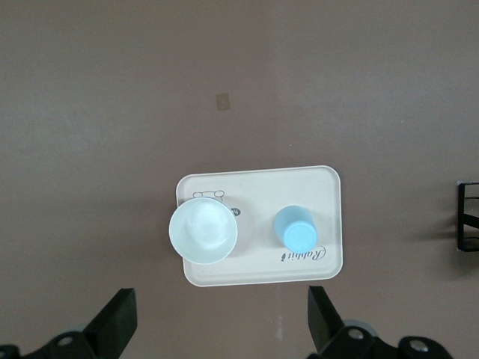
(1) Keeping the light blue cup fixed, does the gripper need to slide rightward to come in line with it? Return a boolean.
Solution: true
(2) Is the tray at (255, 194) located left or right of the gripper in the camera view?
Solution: right
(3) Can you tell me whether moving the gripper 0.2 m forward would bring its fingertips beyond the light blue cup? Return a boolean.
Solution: false
